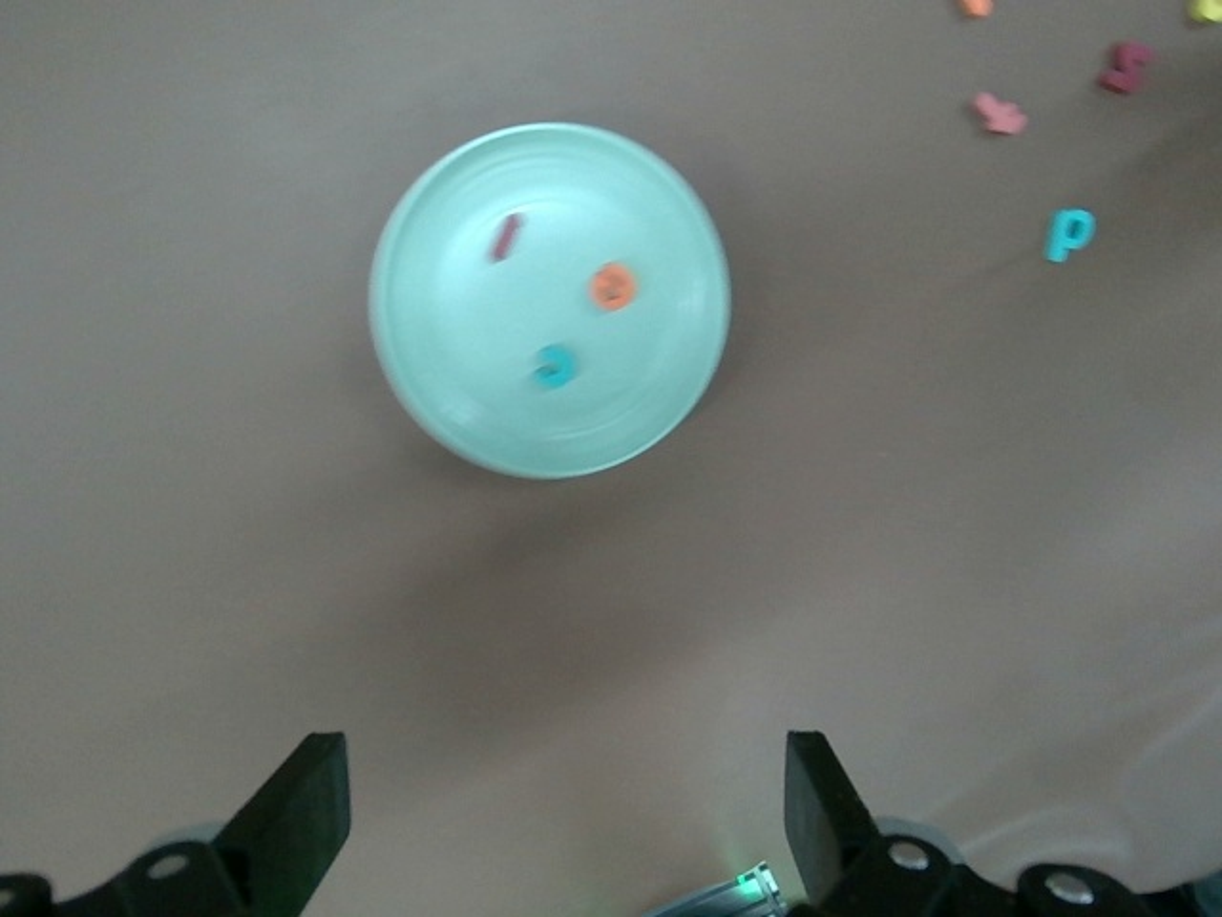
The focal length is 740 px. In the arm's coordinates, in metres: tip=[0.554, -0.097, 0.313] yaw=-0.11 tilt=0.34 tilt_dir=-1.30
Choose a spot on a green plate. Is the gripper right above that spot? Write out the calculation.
Green plate: at (531, 381)
Going straight down, the gripper lands at: (530, 374)
Error right in the picture ≈ 0.000 m
Error up in the picture ≈ -0.004 m
Picture right, in the arm's axes = (cos(yaw), sin(yaw)) = (cos(-0.11), sin(-0.11)) = (0.994, -0.110)
Picture up, in the arm's axes = (-sin(yaw), cos(yaw)) = (0.110, 0.994)
Move = error right × picture right + error up × picture up = 0.000 × (0.994, -0.110) + (-0.004) × (0.110, 0.994) = (0.000, -0.004) m
New position = tip + move = (0.554, -0.097) + (0.000, -0.004) = (0.554, -0.101) m
Distance to move = √(0.000² + (-0.004)²) = 0.004 m
Lined up (within 0.02 m)? 0.004 < 0.02, so yes
